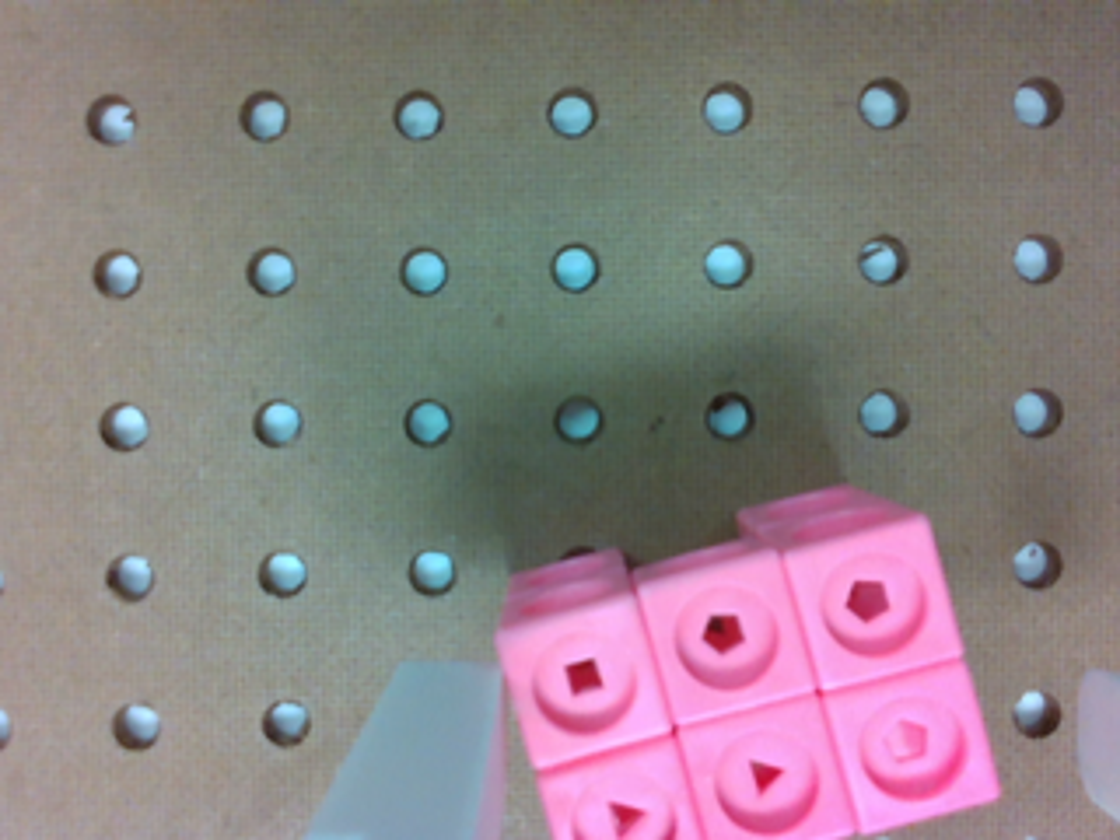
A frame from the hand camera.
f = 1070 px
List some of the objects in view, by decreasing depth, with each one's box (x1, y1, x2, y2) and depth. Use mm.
- pink plastic block: [735, 486, 914, 550]; 159 mm
- pink plastic block: [634, 539, 816, 724]; 146 mm
- pink plastic block: [822, 662, 1001, 833]; 145 mm
- pink plastic block: [679, 696, 854, 840]; 144 mm
- pink plastic block: [539, 735, 704, 840]; 142 mm
- pink plastic block: [497, 550, 672, 770]; 142 mm
- pink plastic block: [752, 490, 962, 690]; 141 mm

